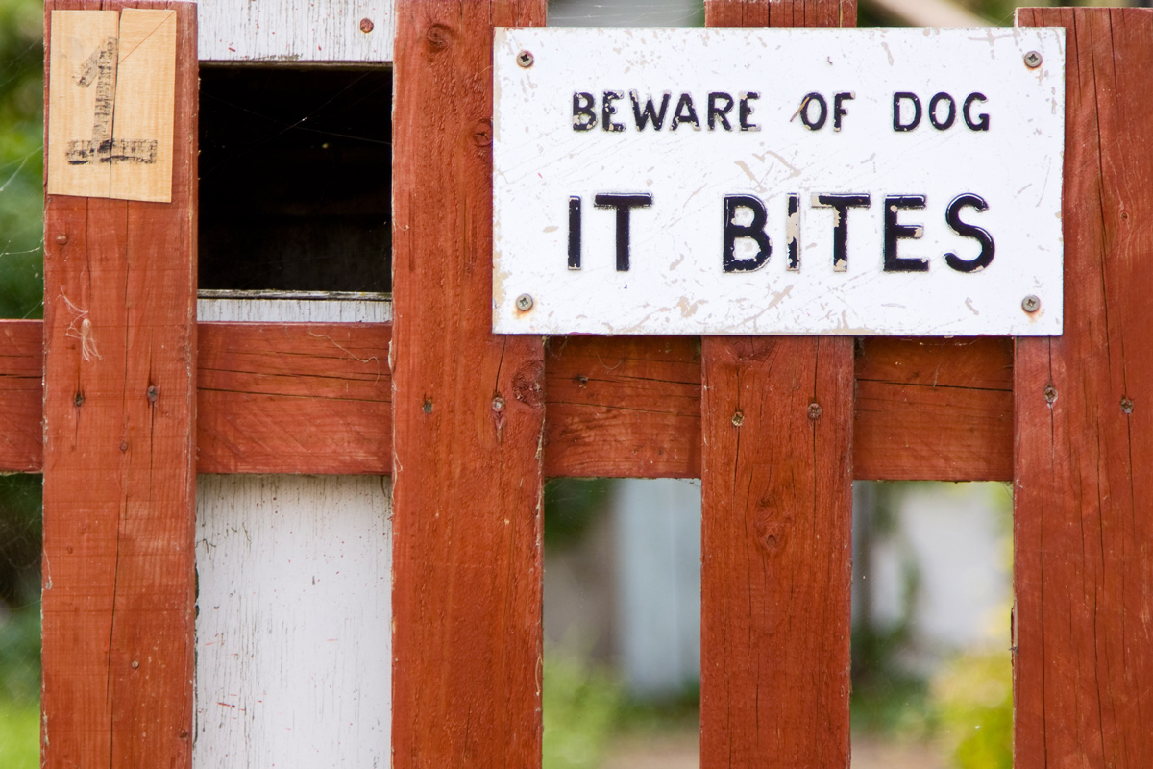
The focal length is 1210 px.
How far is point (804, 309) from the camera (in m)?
0.665
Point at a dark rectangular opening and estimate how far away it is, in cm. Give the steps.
Pixel: (296, 178)
Edge pixels: (296, 67), (296, 288)
Size in the image = 288 - 67 = 221 px
Physical size ~ 15.9 cm
Distance from the camera = focal length * physical size / size in the image = 1210 * 15.9 / 221 = 87.1 cm
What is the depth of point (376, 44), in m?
0.723
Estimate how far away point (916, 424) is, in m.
0.680
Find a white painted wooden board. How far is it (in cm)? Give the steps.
Pixel: (778, 181)
Edge pixels: (497, 181), (1060, 181)
Size in the image = 1060 - 497 = 563 px
Physical size ~ 30.9 cm
Distance from the camera = focal length * physical size / size in the image = 1210 * 30.9 / 563 = 66.4 cm
